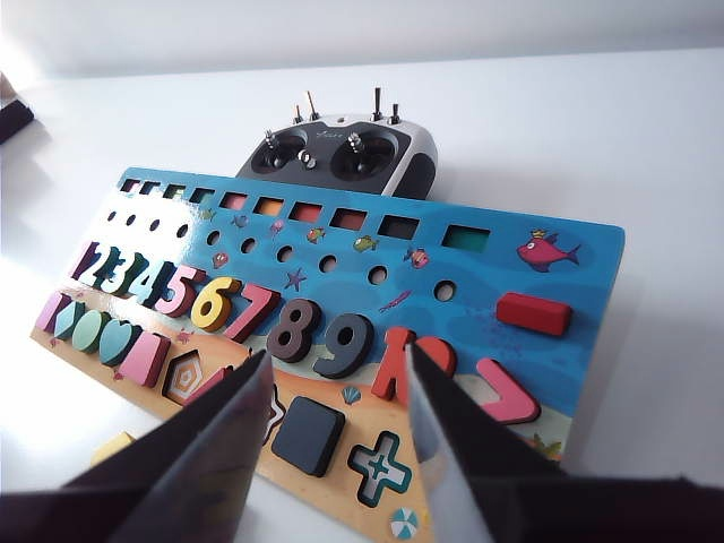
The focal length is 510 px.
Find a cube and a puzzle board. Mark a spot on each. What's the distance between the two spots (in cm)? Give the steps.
Cube: pixel (308, 434), depth ~ 27.7 cm
Puzzle board: pixel (475, 283), depth ~ 27.5 cm
Difference in the image plane ~ 12.1 cm
Depth difference = 27.7 - 27.5 = 0.2 cm
Distance = sqrt(difference in the image plane**2 + depth difference**2) = sqrt(12.1**2 + 0.2**2) = 12.1 cm
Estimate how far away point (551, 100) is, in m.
0.450
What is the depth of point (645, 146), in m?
0.377
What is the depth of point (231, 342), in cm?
33.8
